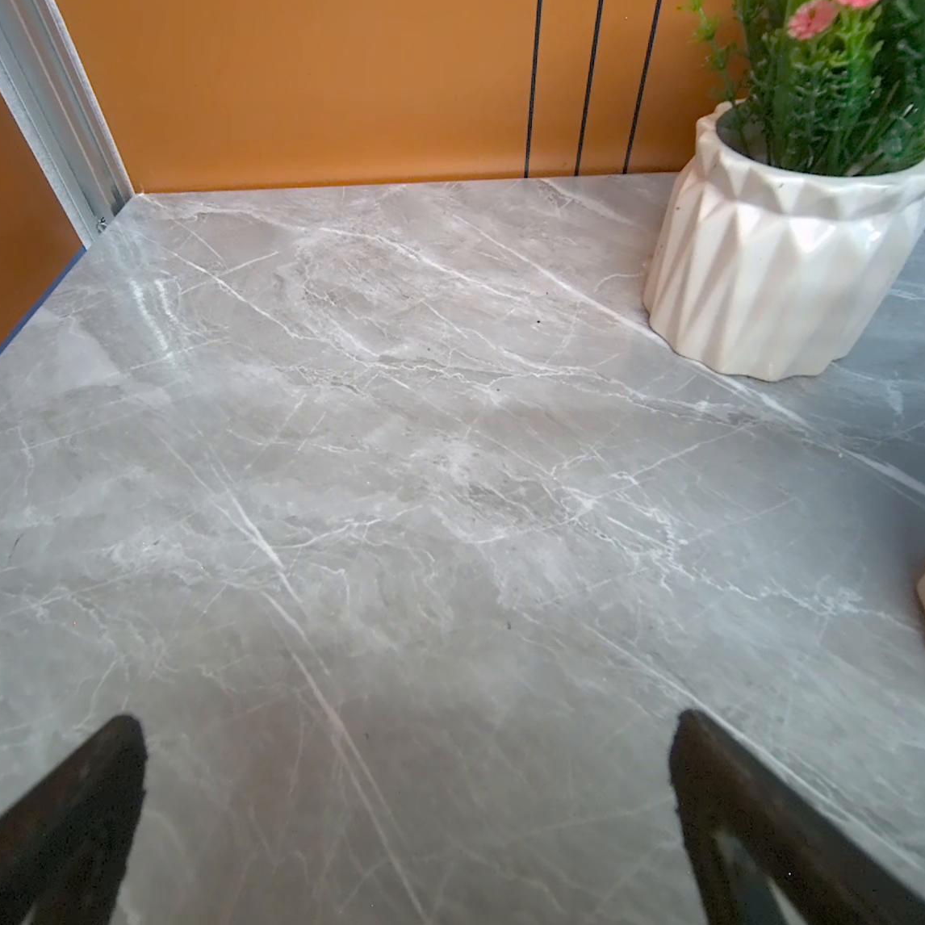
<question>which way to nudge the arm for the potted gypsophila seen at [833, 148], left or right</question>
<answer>right</answer>
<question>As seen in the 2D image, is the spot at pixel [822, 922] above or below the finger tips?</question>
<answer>below</answer>
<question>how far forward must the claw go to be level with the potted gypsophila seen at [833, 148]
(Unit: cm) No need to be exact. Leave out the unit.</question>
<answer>14</answer>
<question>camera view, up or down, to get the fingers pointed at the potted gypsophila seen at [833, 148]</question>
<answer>up</answer>
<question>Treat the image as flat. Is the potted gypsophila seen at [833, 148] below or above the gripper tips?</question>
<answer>above</answer>
